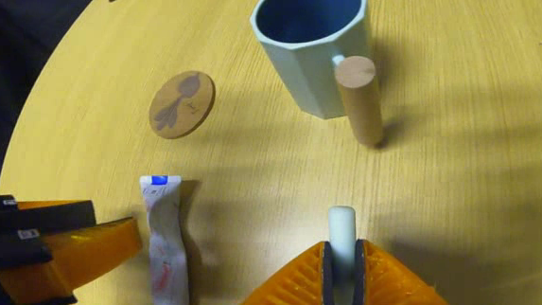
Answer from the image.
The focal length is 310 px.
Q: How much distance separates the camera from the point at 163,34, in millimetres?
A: 379 millimetres.
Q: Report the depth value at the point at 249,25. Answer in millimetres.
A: 330 millimetres.
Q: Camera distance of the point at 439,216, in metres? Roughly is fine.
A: 0.19 metres.
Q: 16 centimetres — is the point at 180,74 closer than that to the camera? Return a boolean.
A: False
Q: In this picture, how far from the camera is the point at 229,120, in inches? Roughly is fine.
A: 11 inches.
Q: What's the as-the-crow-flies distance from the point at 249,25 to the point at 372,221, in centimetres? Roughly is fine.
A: 28 centimetres.
